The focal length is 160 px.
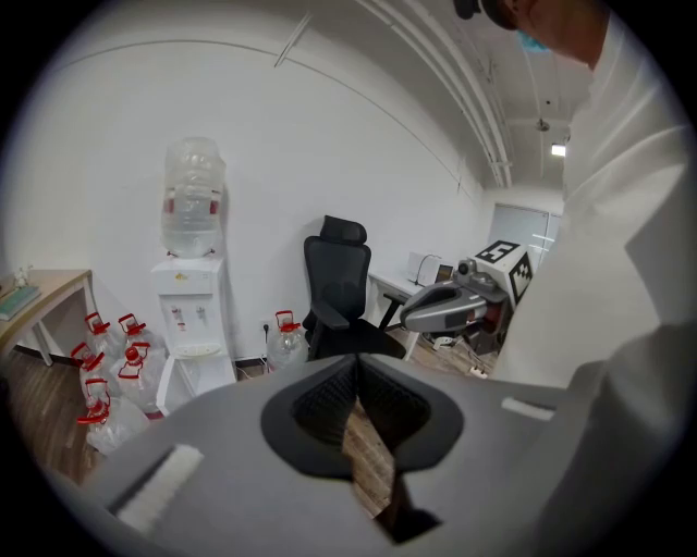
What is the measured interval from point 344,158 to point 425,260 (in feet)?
3.226

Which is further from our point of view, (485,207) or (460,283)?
(485,207)

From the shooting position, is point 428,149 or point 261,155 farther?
point 428,149

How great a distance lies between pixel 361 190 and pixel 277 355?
1.231m

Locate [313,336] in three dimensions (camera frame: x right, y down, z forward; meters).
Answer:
(-0.184, 0.294, 0.774)

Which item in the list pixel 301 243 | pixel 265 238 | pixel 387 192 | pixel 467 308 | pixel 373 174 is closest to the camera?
pixel 467 308

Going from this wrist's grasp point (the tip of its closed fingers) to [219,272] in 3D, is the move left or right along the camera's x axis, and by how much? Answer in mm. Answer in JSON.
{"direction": "left", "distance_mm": 584}

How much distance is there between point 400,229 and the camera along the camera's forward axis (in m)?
1.472

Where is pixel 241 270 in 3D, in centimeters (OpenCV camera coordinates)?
(-64.3, -4.1, 86.4)

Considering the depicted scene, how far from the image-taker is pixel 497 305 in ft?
0.519

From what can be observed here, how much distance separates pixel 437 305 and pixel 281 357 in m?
0.918

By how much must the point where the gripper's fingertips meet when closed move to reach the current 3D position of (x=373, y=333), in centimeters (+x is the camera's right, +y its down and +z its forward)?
(14.5, 32.7, 95.9)

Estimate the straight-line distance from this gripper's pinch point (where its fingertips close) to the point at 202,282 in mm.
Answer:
743

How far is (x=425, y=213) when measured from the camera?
1625 millimetres

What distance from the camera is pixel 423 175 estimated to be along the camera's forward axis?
1.449 metres

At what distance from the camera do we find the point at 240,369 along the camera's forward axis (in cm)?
99.6

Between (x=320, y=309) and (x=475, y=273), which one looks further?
(x=320, y=309)

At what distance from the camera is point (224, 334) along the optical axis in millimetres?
669

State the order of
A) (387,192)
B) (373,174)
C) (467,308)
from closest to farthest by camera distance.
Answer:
1. (467,308)
2. (373,174)
3. (387,192)

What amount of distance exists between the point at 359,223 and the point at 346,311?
2.187 ft

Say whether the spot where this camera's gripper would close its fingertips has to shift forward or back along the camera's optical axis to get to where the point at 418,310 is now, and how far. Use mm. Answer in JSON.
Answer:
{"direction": "forward", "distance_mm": 80}

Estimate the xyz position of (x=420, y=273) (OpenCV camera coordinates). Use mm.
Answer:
(582, -31, 1291)

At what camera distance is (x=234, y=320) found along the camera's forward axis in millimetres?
917

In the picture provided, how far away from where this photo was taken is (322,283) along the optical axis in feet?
3.352

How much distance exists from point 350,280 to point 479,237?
3.322 m

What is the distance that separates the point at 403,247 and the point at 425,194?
0.641m

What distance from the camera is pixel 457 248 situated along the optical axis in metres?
2.346
